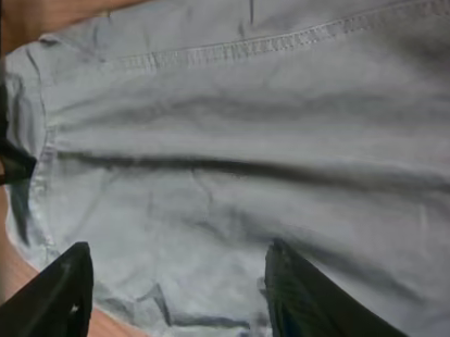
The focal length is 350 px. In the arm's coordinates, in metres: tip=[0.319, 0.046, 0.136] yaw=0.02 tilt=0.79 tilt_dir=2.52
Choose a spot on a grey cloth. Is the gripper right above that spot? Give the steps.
Grey cloth: at (286, 104)
Where the gripper would land: (333, 202)
Offset right in the picture ≈ -0.029 m
Offset up in the picture ≈ 0.060 m
Picture right, in the arm's axes = (cos(yaw), sin(yaw)) = (cos(0.02), sin(0.02)) = (1.000, 0.020)
Picture up, in the arm's axes = (-sin(yaw), cos(yaw)) = (-0.020, 1.000)
Move = offset right * picture right + offset up * picture up = -0.029 * (1.000, 0.020) + 0.060 * (-0.020, 1.000) = (-0.030, 0.059) m
Goal = tip + move = (0.319, 0.046) + (-0.030, 0.059) = (0.289, 0.105) m
Length of the move = sqrt((-0.030)^2 + 0.059^2) = 0.066 m
Lined up (within 0.02 m)? 0.066 >= 0.02, so no
